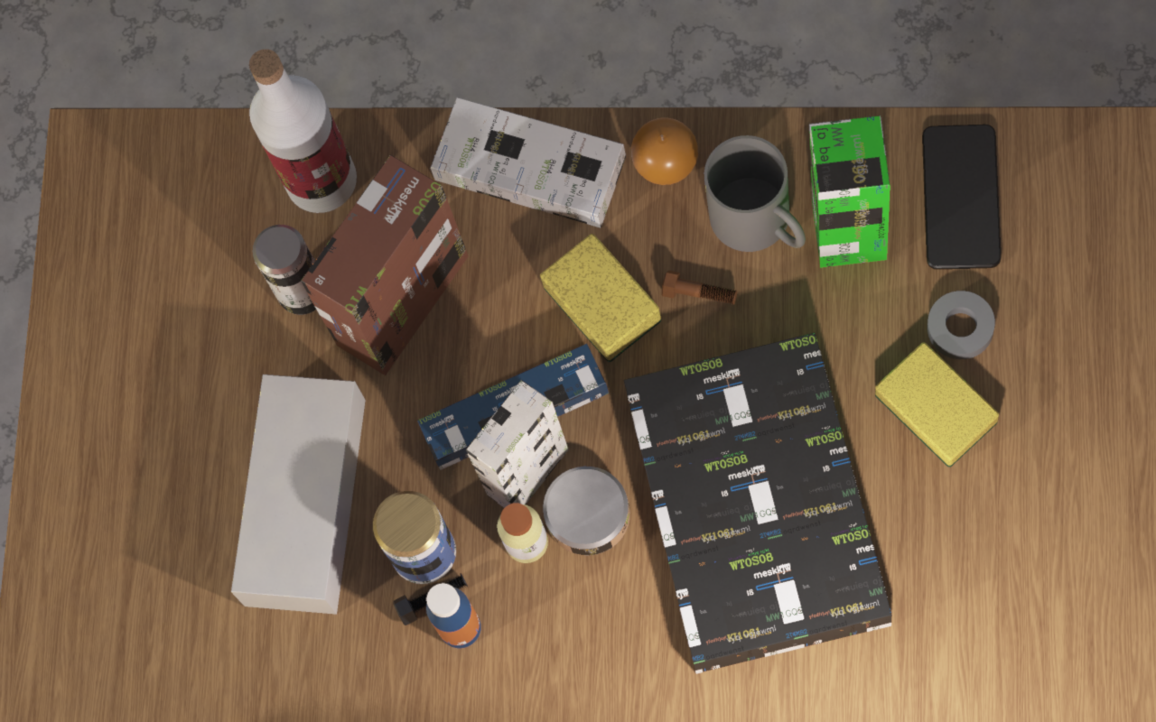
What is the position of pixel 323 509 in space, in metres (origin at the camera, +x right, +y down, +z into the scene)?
(-0.252, 0.147, 2.750)

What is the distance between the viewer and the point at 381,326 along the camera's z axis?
108.72 inches

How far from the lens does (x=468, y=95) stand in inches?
155.25

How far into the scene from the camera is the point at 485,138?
2.89 m

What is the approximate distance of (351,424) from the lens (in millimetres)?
2789

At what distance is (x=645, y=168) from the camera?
2850 millimetres

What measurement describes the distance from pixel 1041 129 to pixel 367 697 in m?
0.90

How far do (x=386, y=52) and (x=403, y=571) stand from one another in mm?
1395

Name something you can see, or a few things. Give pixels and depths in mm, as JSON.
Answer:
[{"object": "bolt", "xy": [694, 289], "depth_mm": 2834}]

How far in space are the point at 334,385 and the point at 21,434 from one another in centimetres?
34.6

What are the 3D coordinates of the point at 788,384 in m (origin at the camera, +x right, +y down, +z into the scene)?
(0.210, 0.024, 2.763)

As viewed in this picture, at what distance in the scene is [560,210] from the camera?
287.5 centimetres

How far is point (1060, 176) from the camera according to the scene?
9.371 feet

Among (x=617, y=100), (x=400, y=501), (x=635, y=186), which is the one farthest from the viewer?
(x=617, y=100)

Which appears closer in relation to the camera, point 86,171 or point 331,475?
point 331,475

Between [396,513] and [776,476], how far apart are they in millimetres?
376

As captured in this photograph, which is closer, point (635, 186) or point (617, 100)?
point (635, 186)

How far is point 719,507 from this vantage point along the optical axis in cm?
273.1
